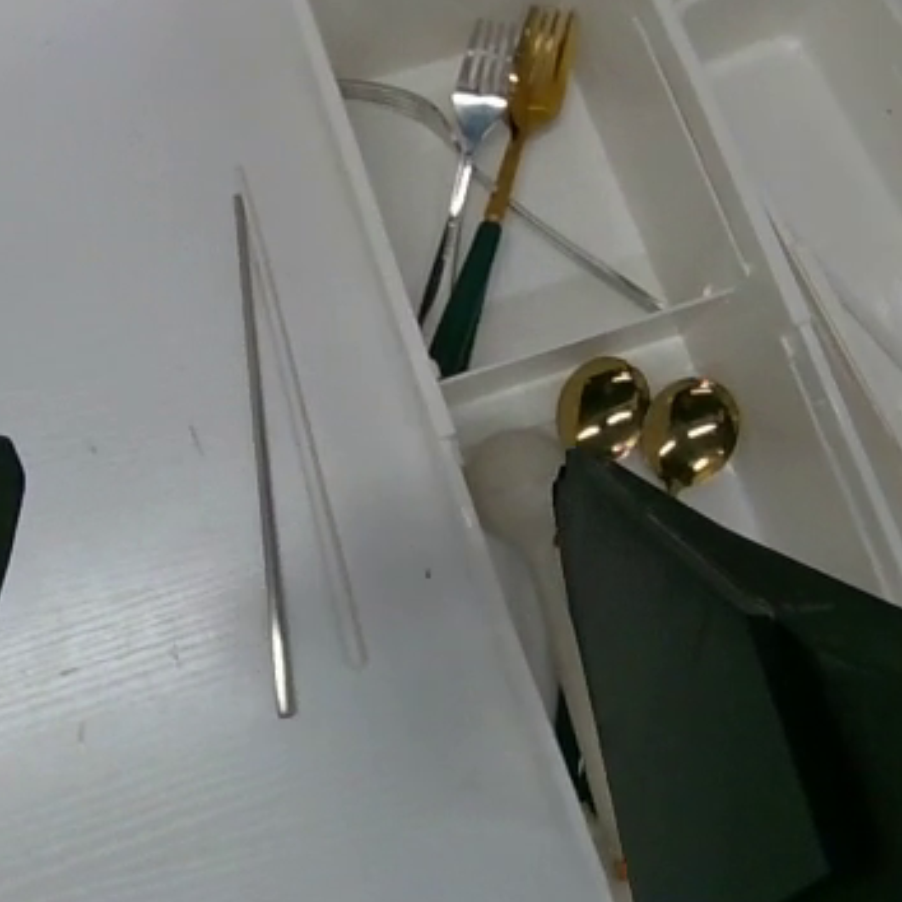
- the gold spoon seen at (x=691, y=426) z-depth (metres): 0.406
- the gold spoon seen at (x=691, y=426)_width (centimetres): 4.1
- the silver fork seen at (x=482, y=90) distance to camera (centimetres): 45.5
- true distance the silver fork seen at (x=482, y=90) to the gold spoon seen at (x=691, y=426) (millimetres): 175
